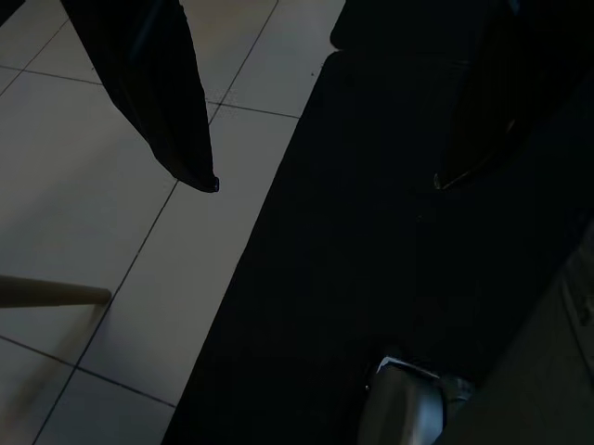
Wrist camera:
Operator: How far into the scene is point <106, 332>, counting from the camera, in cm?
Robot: Approx. 55.0 centimetres
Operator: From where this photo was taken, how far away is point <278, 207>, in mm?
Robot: Approx. 607 millimetres
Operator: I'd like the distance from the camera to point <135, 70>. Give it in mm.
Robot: Approx. 68 millimetres
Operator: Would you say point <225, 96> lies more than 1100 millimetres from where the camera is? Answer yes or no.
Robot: No
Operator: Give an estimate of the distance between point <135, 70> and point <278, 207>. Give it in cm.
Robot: Approx. 54.0 centimetres
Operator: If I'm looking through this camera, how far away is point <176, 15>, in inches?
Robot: Approx. 2.9 inches
